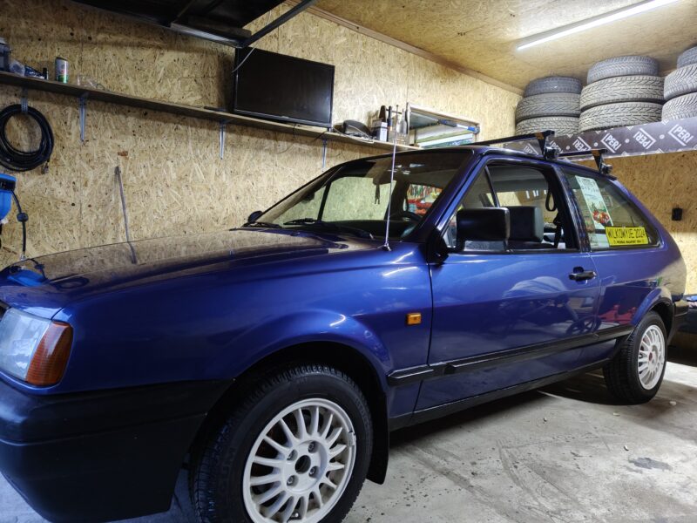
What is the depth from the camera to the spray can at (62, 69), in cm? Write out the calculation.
Edges: (61, 57), (61, 82)
True size across the view ≈ 13.8 cm
Apparent size = 82 − 57 = 25 px
Focal length ≈ 480 px
Distance from the camera = focal length × true size / apparent size = 480 × 13.8 / 25 = 265.0 cm
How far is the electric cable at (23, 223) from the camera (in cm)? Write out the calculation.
Edges: (15, 191), (22, 260)
True size across the view ≈ 35.9 cm
Apparent size = √((22 − 15)² + (260 − 191)²) = 69 px
Distance from the camera = focal length × true size / apparent size = 480 × 35.9 / 69 = 249.7 cm
